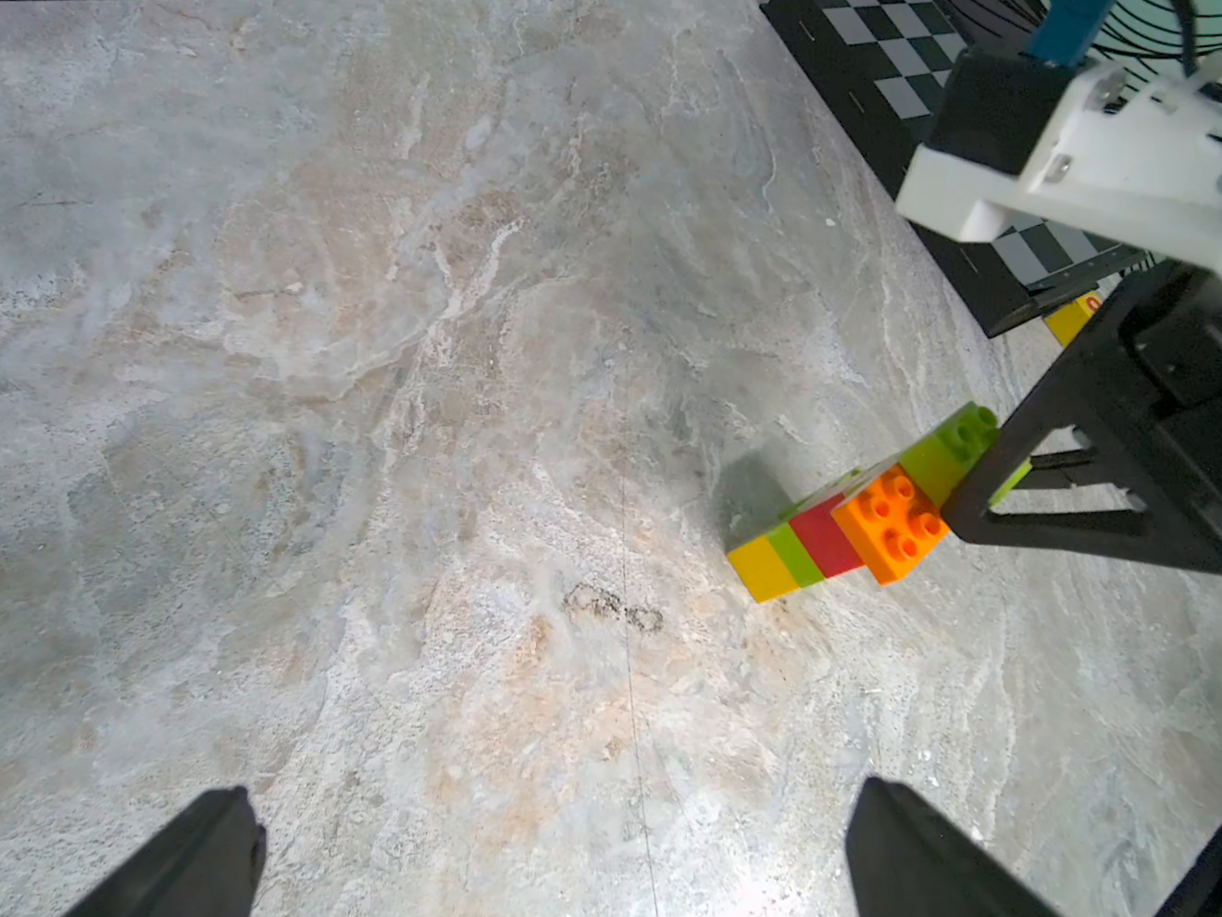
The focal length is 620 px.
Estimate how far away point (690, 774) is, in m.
0.306
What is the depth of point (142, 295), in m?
0.318
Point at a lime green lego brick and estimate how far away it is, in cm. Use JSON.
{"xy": [941, 458], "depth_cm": 26.3}
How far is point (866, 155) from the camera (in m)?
0.540
